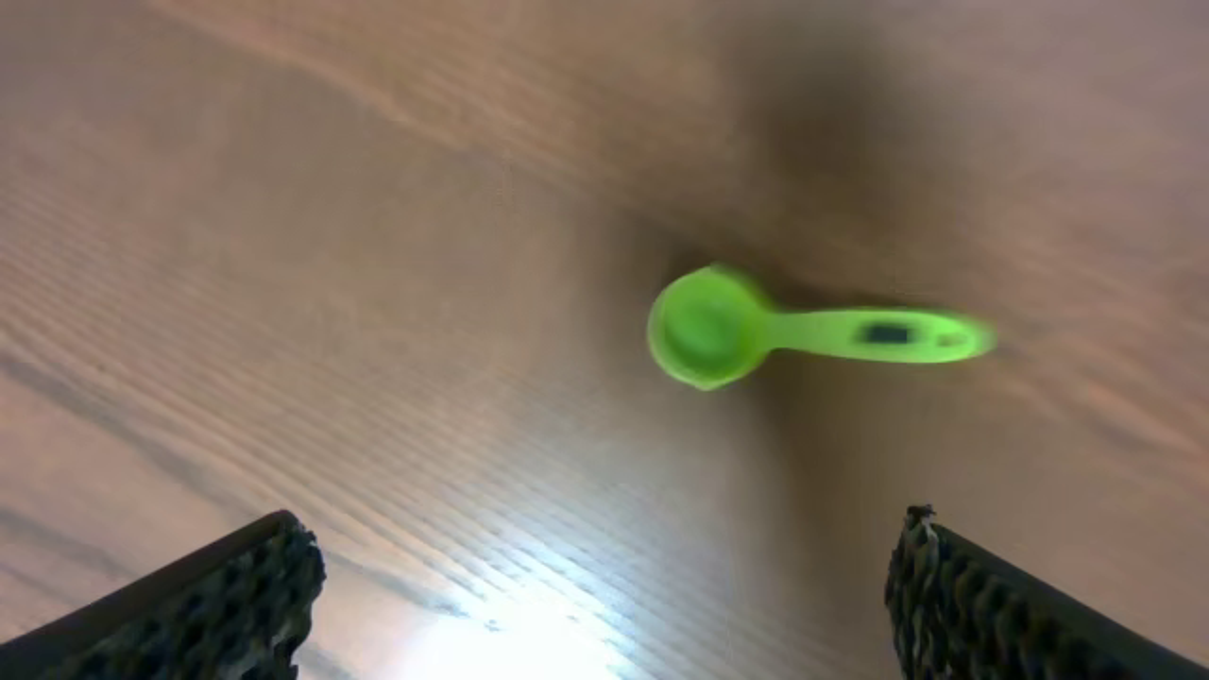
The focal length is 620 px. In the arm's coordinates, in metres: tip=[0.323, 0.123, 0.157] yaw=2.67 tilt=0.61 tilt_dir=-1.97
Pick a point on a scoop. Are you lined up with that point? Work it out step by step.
Scoop: at (715, 327)
Spot straight below the gripper: (627, 480)
Error right in the image ≈ 0.036 m
Error up in the image ≈ 0.062 m
Image right, in the arm's axes = (cos(yaw), sin(yaw)) = (cos(2.67), sin(2.67)) = (-0.891, 0.454)
Image up, in the arm's axes = (-sin(yaw), cos(yaw)) = (-0.454, -0.891)
Move = error right × image right + error up × image up = 0.036 × (-0.891, 0.454) + 0.062 × (-0.454, -0.891) = (-0.060, -0.039) m
Target = tip + move = (0.323, 0.123) + (-0.060, -0.039) = (0.263, 0.084) m
Length of the move = √((-0.060)² + (-0.039)²) = 0.072 m
Lined up (within 0.02 m)? 0.072 ≥ 0.02, so no
